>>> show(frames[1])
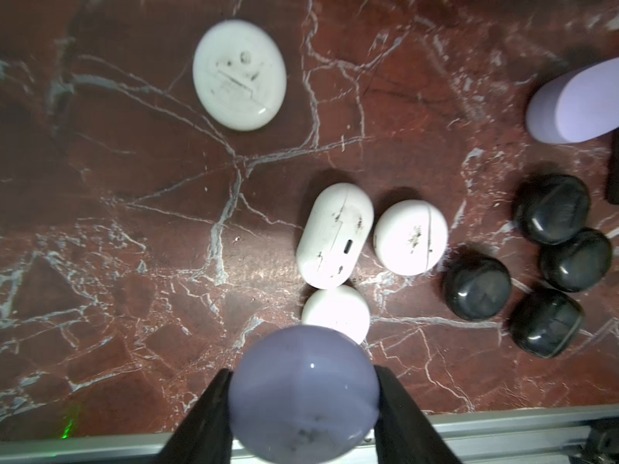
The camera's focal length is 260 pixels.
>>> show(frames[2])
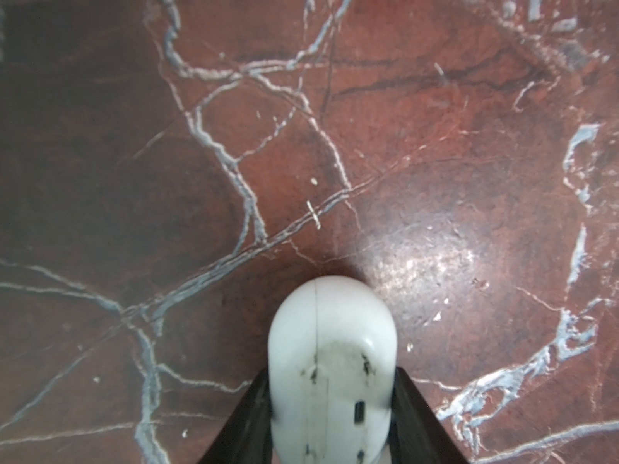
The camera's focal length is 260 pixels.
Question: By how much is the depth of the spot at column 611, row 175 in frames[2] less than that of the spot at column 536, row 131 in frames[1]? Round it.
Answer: 10 cm

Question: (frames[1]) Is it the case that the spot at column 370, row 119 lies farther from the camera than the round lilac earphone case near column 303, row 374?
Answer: yes

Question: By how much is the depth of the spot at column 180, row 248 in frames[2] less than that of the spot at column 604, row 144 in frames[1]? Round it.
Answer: 12 cm

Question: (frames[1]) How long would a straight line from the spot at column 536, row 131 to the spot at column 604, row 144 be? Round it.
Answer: around 7 cm

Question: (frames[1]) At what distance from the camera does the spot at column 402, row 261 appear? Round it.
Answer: around 18 cm

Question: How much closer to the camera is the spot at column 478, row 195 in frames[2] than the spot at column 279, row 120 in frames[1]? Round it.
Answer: 8 cm

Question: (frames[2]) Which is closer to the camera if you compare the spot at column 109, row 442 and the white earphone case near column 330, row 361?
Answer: the white earphone case near column 330, row 361

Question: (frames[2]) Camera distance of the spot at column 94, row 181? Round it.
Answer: around 8 cm

